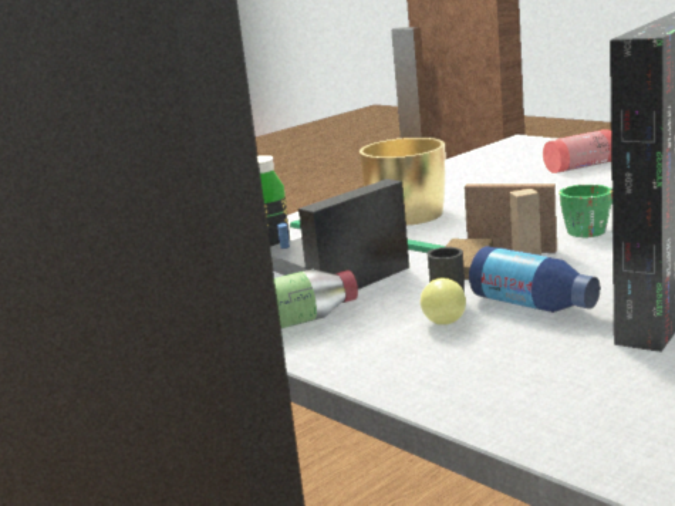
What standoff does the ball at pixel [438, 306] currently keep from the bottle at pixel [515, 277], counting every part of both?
2.9 centimetres
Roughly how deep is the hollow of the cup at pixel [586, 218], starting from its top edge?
4.3 centimetres
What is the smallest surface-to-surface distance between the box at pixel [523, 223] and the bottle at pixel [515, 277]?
7.0 centimetres
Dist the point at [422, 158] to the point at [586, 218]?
21.4 centimetres
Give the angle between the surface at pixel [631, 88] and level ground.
90°
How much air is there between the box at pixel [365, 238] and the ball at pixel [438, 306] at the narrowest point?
11.2 centimetres
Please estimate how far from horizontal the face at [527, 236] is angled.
90°
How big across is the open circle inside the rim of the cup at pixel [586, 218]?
5.2 centimetres
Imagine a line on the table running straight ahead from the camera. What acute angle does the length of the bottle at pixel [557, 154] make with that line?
71°
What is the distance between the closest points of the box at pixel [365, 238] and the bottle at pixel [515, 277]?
11.8 centimetres
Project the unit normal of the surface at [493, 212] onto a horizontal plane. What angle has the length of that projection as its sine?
90°
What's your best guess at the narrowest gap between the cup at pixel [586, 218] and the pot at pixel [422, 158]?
15.8 centimetres
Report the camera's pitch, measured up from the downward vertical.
71°
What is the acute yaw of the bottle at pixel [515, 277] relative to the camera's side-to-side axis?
44°
